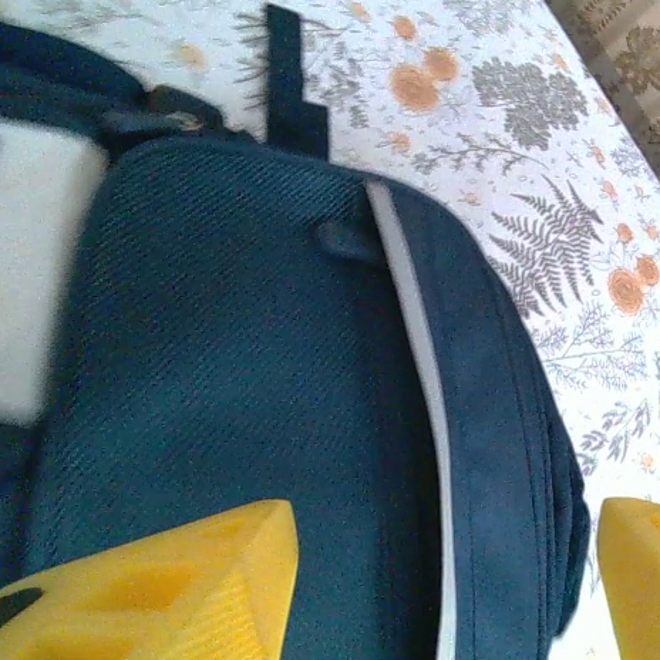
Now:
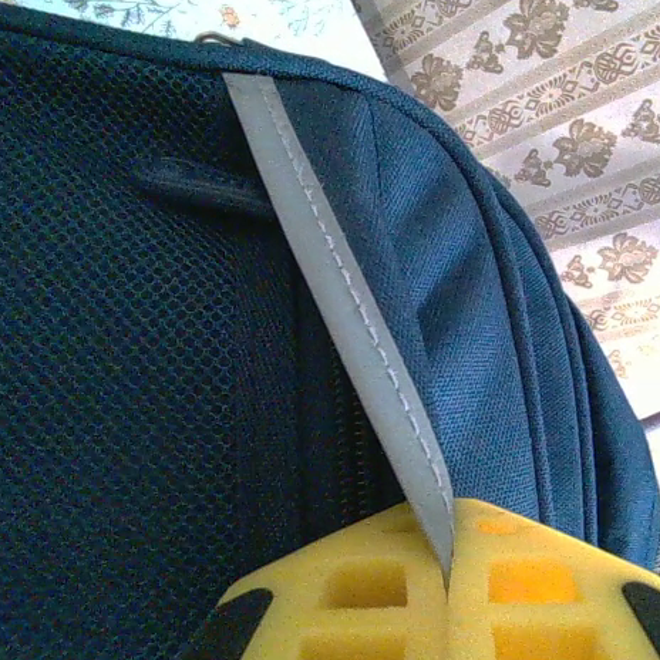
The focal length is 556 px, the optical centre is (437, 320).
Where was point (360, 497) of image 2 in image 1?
moved
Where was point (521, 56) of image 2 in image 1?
out of view
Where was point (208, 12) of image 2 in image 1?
[381, 26]
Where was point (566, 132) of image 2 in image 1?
out of view
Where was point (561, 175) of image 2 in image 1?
out of view
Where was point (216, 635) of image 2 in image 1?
on the gripper
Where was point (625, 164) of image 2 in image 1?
out of view
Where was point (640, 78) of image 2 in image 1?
out of view
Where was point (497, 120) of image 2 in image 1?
out of view
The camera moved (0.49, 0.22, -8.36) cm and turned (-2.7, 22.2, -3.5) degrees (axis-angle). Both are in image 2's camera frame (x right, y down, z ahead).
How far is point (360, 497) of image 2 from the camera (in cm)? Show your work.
In image 1: it moved, so can't triangulate
Estimated depth: about 9.4 cm
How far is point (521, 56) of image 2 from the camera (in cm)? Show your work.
In image 1: out of view, so can't triangulate
Estimated depth: about 61.1 cm
